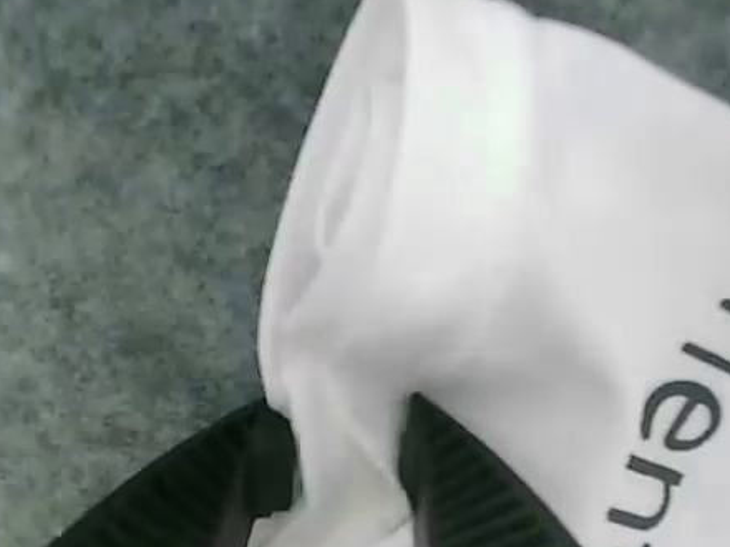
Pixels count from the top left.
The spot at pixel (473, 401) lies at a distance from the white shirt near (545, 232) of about 2.8 centimeters.
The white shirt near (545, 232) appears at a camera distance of 10.1 centimeters.
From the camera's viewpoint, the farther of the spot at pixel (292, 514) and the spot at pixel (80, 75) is the spot at pixel (292, 514).
